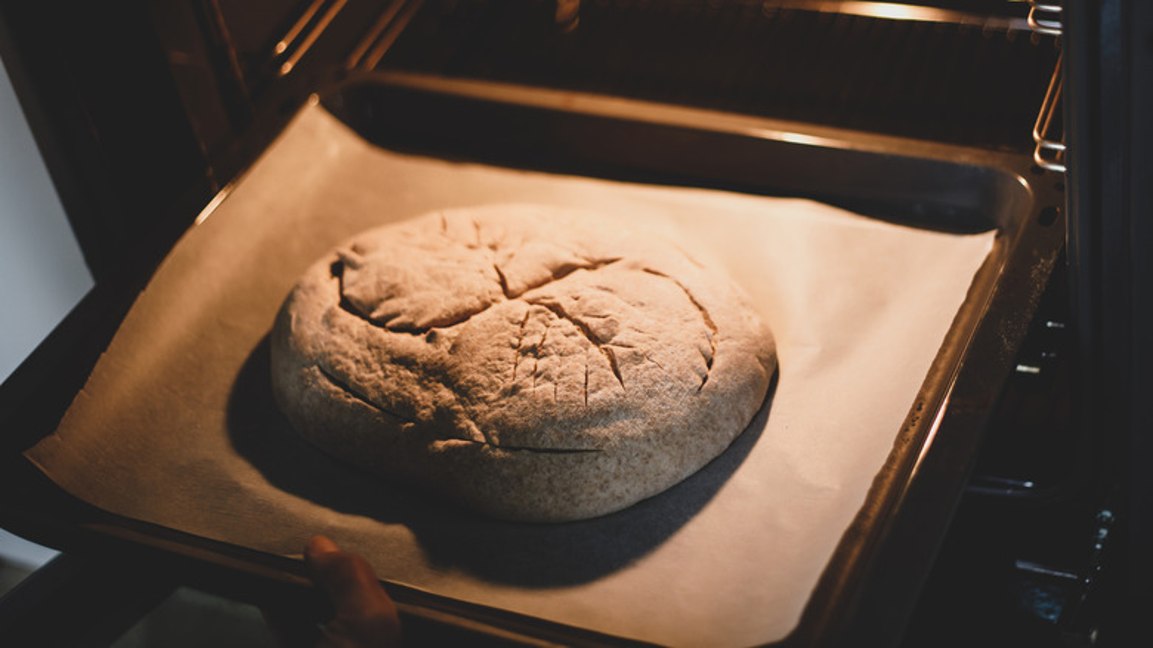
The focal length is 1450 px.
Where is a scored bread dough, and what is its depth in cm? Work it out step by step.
Position in the image: (519, 360)
Opposite edges: (275, 346), (772, 373)
Size in the image = sqrt((772 - 275)^2 + (373 - 346)^2) = 498 px
Actual size ≈ 22.0 cm
Distance = focal length * actual size / size in the image = 1450 * 22.0 / 498 = 64.1 cm
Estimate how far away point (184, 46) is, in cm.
78.7
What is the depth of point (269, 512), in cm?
62.1
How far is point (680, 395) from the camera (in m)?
0.63
